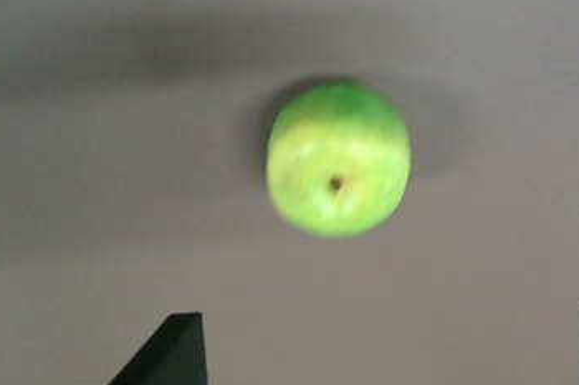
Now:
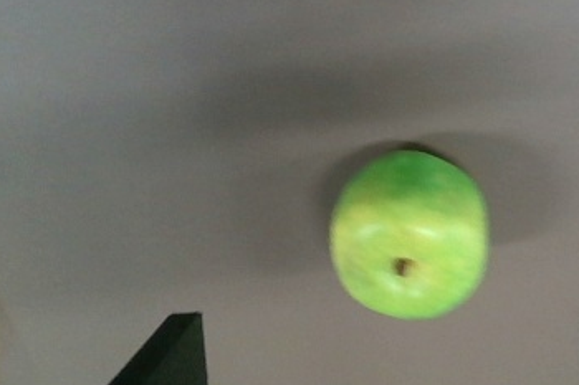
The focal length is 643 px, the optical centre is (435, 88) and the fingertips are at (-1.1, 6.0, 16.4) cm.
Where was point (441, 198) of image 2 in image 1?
[377, 121]
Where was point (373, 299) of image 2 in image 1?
[303, 216]
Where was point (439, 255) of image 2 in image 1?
[374, 171]
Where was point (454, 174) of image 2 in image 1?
[385, 104]
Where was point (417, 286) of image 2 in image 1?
[349, 202]
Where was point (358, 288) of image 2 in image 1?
[290, 205]
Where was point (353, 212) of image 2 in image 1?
[293, 133]
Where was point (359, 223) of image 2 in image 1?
[300, 143]
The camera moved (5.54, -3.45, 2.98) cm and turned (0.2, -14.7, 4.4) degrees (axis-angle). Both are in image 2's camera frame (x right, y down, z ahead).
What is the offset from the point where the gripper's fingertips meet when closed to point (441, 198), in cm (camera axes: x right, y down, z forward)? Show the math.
Match in image 1: (377, 121)
Lens distortion: small
Without the rotation = (377, 121) rotated by (-0.2, 14.7, -4.4) degrees = (546, 122)
Parallax in x = 546 − 441 = 105 px
Pixels from centre = 546 − 435 = 111 px
Depth = (focal length × move right − pixels from centre × move ahead) / parallax = (643 × 5.54 − 111 × 2.98) / 105 = (3562.22 − 330.78) / 105 = 3231.44 / 105 = 30.8 cm
Right of the camera = (x − centre x) × depth / focal length = (441 − 435) × 30.8 / 643 = 0.3 cm
Down from the camera = (y − centre y) × depth / focal length = (198 − 88) × 30.8 / 643 = 5.3 cm
From the fingertips = (right, down, depth) − fingertips = (0.3, 5.3, 30.8) − (-1.1, 6.0, 16.4) = (1.4, -0.7, 14.4) cm
Between the fingers? no
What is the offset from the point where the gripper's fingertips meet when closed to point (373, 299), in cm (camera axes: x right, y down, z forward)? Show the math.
Match in image 1: (303, 216)
Lens distortion: small
Without the rotation = (303, 216) rotated by (-0.2, 14.7, -4.4) degrees = (480, 219)
Parallax in x = 480 − 373 = 107 px
Pixels from centre = 480 − 435 = 45 px
Depth = (focal length × move right − pixels from centre × move ahead) / parallax = (643 × 5.54 − 45 × 2.98) / 107 = (3562.22 − 134.1) / 107 = 3428.12 / 107 = 32.0 cm
Right of the camera = (x − centre x) × depth / focal length = (373 − 435) × 32.0 / 643 = -3.1 cm
Down from the camera = (y − centre y) × depth / focal length = (299 − 88) × 32.0 / 643 = 10.5 cm
From the fingertips = (right, down, depth) − fingertips = (-3.1, 10.5, 32.0) − (-1.1, 6.0, 16.4) = (-2.0, 4.5, 15.6) cm
Between the fingers? no
